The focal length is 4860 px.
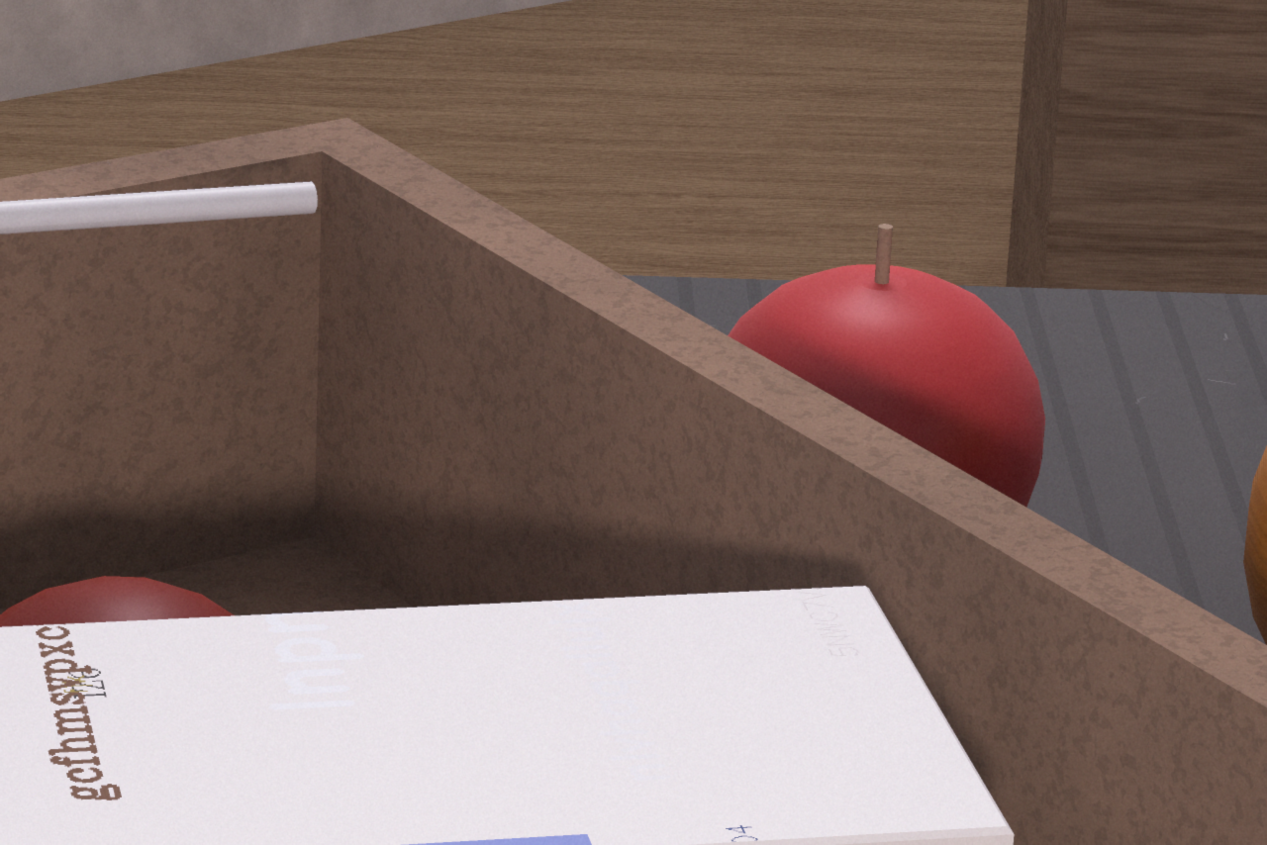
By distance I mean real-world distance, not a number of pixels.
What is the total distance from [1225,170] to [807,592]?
2460mm

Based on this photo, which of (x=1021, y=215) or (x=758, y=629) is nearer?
(x=758, y=629)

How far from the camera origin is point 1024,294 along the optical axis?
0.987 metres

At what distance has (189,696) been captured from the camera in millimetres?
641

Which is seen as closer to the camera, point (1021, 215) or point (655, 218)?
point (1021, 215)

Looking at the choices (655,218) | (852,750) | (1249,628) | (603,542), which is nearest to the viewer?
(852,750)

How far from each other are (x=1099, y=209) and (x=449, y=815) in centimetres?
252.9

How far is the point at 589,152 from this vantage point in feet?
12.486

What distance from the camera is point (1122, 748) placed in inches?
26.41

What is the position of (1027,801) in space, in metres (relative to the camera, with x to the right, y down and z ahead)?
(0.056, 0.054, 0.692)

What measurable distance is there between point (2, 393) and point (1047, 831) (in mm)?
211

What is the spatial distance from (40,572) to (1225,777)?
0.249 meters

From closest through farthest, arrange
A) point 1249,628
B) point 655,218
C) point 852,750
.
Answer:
point 852,750 < point 1249,628 < point 655,218

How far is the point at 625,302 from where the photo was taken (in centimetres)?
76.8

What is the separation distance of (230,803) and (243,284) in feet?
0.741

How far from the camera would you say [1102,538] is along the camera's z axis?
0.876m

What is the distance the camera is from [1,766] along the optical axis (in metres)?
0.620

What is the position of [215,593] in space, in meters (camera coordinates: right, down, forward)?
(-0.072, 0.029, 0.831)

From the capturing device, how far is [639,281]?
984 mm

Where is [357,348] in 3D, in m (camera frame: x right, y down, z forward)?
(-0.047, -0.013, 0.829)

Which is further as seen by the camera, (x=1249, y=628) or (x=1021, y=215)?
(x=1021, y=215)

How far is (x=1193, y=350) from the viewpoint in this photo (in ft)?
3.159

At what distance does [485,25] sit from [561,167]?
351mm
